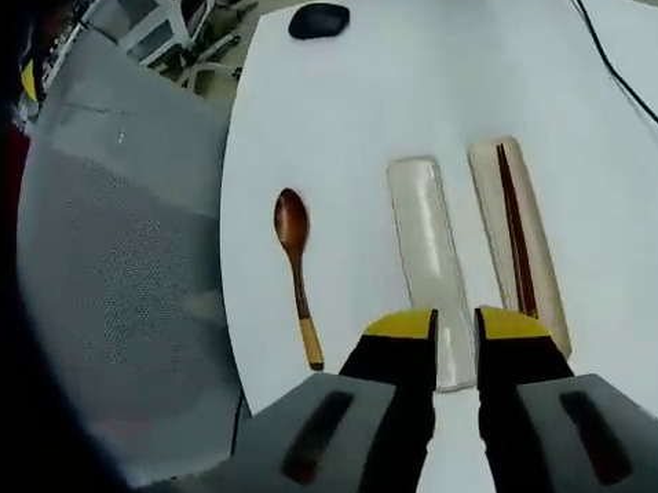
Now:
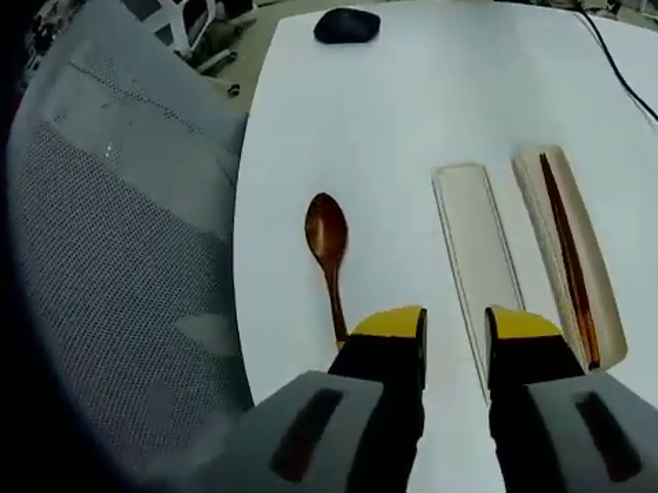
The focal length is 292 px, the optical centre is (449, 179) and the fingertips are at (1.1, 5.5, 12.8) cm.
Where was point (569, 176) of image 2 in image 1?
[523, 169]
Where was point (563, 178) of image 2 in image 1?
[518, 170]
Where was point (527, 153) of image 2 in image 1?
[483, 145]
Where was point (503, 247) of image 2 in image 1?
[448, 239]
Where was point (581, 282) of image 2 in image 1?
[528, 278]
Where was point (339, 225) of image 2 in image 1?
[302, 217]
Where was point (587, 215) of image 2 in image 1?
[537, 209]
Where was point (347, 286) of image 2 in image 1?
[309, 271]
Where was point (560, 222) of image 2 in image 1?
[512, 216]
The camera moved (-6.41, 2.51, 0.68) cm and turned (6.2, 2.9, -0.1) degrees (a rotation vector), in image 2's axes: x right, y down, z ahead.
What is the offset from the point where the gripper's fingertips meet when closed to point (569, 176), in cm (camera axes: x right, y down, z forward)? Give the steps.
In image 1: (523, 169)
Lens distortion: too large to triangulate
Depth by eye ≈ 28.7 cm
Right of the camera ≈ 12.5 cm
Down from the camera ≈ -0.3 cm
From the fingertips = (right, down, depth) − fingertips = (12.5, -0.3, 28.7) − (1.1, 5.5, 12.8) = (11.4, -5.8, 15.9) cm
Would closing now pinch that exact spot? no
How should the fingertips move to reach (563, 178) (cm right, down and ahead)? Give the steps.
In image 1: (518, 170)
Lens distortion: too large to triangulate
Depth by eye ≈ 29.2 cm
Right of the camera ≈ 12.1 cm
Down from the camera ≈ -0.1 cm
From the fingertips = (right, down, depth) − fingertips = (12.1, -0.1, 29.2) − (1.1, 5.5, 12.8) = (11.0, -5.6, 16.4) cm
Would closing now pinch that exact spot? no
